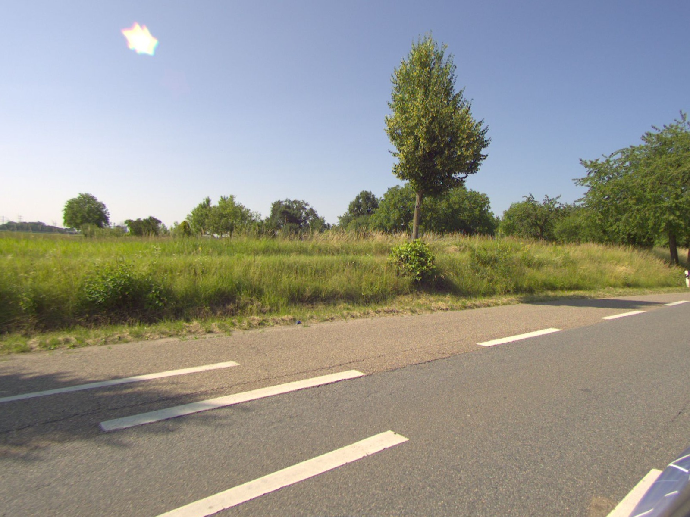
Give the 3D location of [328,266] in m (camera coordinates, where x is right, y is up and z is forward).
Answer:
(-0.54, -0.26, 13.83)

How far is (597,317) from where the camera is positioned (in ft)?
37.3

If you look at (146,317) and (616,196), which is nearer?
(146,317)

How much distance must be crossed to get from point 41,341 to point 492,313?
1026cm

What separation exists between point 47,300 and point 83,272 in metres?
1.05

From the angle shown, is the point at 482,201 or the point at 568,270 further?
the point at 482,201

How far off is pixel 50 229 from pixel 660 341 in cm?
1664

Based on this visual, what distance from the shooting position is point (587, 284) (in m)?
21.1

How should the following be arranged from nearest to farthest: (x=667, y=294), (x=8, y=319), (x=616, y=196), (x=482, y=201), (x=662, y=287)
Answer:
(x=8, y=319) < (x=667, y=294) < (x=662, y=287) < (x=616, y=196) < (x=482, y=201)

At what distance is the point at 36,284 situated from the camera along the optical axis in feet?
27.2

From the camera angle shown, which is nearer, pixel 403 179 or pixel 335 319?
pixel 335 319

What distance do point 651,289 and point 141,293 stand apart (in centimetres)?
2296

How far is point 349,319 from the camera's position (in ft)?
32.9

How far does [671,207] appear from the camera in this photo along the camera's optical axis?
29.2 metres

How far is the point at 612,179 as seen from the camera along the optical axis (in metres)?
32.8

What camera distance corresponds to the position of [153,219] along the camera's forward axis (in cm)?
5701

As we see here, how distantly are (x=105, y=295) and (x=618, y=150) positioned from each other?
36635mm

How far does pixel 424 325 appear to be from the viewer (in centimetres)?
947

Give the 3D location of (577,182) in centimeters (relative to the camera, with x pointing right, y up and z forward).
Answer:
(1918, 611, 3560)

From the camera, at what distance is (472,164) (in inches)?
604

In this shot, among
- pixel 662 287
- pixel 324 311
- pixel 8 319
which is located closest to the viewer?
pixel 8 319

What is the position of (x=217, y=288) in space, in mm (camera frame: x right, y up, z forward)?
(-3171, -729, 10638)

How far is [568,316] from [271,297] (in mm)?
7830
